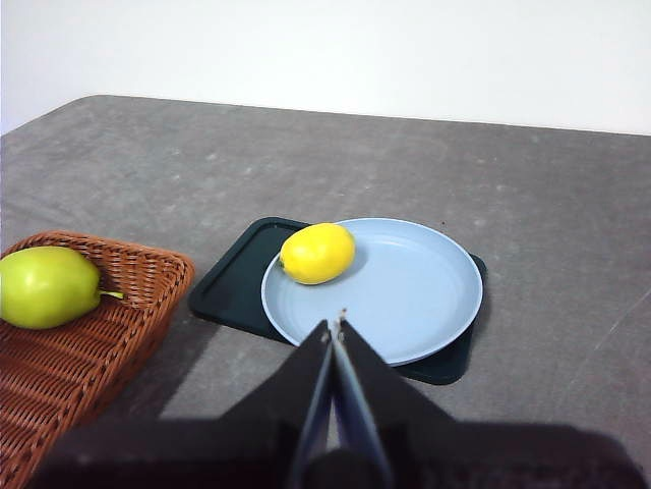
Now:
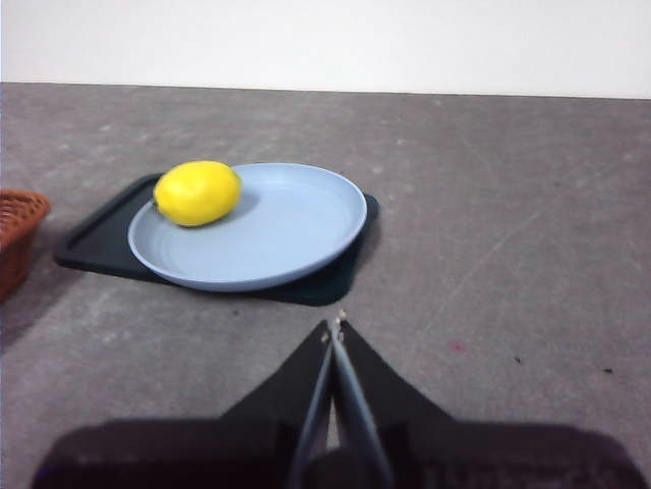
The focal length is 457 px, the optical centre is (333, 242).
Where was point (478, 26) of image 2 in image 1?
[585, 63]
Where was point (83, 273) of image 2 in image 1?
[218, 326]
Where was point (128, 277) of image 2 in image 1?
[258, 334]
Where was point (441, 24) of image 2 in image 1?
[545, 59]
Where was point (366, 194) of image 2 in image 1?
[472, 254]
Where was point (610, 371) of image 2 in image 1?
out of view
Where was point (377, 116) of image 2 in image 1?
[473, 153]
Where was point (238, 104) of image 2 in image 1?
[332, 132]
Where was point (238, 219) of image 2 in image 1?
[351, 278]
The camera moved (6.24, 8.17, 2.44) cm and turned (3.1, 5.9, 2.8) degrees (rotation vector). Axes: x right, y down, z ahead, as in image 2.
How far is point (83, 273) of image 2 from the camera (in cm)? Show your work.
In image 1: (218, 326)
Lens distortion: small
Without the rotation = (218, 326) rotated by (-3.1, -5.9, -2.8) degrees = (170, 362)
Disparity in y = 362 - 273 = 89 px
Pixels from centre = 362 - 242 = 120 px
Depth = (focal length · move down - pixels from centre · move ahead) / disparity = (457 · 8.17 - 120 · 2.44) / 89 = (3733.69 - 292.8) / 89 = 3440.89 / 89 = 38.7 cm
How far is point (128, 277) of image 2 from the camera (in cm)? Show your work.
In image 1: (258, 334)
Lens distortion: small
Without the rotation = (258, 334) rotated by (-3.1, -5.9, -2.8) degrees = (213, 367)
Disparity in y = 367 - 277 = 90 px
Pixels from centre = 367 - 242 = 125 px
Depth = (focal length · move down - pixels from centre · move ahead) / disparity = (457 · 8.17 - 125 · 2.44) / 90 = (3733.69 - 305) / 90 = 3428.69 / 90 = 38.1 cm
